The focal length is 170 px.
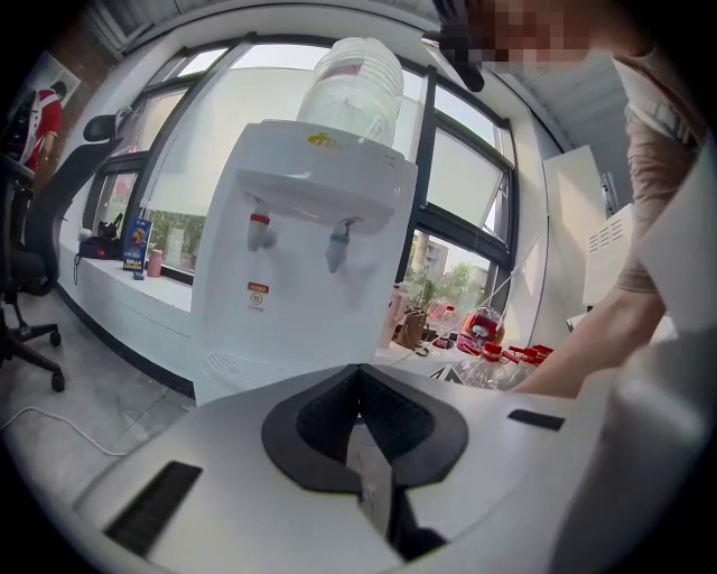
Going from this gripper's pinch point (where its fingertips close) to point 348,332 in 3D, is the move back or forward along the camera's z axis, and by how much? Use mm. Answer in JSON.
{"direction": "forward", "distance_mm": 146}

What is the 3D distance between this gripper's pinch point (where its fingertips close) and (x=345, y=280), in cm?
15.5

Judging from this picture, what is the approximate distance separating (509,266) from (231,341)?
1570 mm

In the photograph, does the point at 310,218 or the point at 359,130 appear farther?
the point at 359,130

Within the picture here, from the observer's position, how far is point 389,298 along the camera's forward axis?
251 mm

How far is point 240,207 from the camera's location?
202 millimetres

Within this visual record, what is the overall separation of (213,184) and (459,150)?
1627mm

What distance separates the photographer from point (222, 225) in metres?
0.198

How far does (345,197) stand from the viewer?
0.728ft

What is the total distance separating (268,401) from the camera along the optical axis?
0.056 meters

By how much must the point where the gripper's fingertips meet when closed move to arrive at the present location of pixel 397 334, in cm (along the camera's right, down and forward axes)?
(17.6, 17.5, 63.5)

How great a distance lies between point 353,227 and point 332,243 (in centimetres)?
4.6

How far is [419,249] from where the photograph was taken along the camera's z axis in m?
1.029

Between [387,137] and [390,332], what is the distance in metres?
0.630

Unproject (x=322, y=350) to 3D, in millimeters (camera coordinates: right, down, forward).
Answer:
(-55, 105, 257)

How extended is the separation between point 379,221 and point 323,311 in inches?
6.21

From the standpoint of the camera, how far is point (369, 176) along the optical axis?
0.221 meters

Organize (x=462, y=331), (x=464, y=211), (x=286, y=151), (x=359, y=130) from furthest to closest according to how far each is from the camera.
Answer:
1. (x=464, y=211)
2. (x=462, y=331)
3. (x=359, y=130)
4. (x=286, y=151)

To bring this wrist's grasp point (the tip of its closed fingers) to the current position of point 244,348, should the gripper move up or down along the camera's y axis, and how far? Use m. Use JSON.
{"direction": "down", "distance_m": 0.051}

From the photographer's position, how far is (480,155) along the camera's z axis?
0.966 meters

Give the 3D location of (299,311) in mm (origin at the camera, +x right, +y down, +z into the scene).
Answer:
(-87, 41, 250)

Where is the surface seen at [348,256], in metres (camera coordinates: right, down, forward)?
(-0.011, -0.041, 0.243)

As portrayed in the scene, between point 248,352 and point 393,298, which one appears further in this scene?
point 393,298

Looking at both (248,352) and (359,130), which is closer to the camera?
(248,352)

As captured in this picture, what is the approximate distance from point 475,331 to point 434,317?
0.347 m

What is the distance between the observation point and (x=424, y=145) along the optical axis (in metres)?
0.785

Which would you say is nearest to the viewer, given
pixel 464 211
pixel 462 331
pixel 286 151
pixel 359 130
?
pixel 286 151
